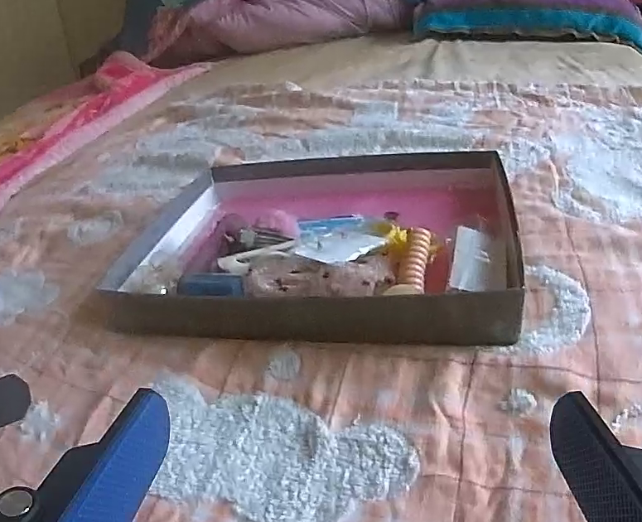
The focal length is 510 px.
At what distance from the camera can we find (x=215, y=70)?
1318mm

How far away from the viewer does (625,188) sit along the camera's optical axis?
435 millimetres

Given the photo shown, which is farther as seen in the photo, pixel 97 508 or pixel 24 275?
pixel 24 275

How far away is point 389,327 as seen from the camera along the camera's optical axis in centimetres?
30.8

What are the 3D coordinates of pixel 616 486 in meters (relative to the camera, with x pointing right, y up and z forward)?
(0.055, -0.043, 0.077)

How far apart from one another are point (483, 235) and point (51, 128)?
94.5cm

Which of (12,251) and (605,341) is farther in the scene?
(12,251)

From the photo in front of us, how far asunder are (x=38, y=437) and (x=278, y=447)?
0.171 metres

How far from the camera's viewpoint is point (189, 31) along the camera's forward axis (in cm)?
136.7

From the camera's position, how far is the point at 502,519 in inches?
8.11

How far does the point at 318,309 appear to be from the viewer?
0.311 meters

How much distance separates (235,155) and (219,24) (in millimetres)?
919

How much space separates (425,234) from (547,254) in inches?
3.95

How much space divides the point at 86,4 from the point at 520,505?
10.365ft

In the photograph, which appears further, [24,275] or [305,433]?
[24,275]

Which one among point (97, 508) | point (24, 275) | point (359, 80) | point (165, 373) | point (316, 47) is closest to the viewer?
point (97, 508)

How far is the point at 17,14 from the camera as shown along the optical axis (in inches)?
88.88

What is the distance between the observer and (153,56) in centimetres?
140.6

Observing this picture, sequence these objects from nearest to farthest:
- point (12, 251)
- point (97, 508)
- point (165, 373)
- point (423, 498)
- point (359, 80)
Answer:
point (97, 508) < point (423, 498) < point (165, 373) < point (12, 251) < point (359, 80)

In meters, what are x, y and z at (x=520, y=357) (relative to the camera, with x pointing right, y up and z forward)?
(0.117, -0.057, 0.281)

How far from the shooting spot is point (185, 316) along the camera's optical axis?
0.341 meters

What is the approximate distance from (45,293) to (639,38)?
134.7 cm

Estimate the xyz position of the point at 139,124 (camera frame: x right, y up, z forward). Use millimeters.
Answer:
(-355, 262, 923)
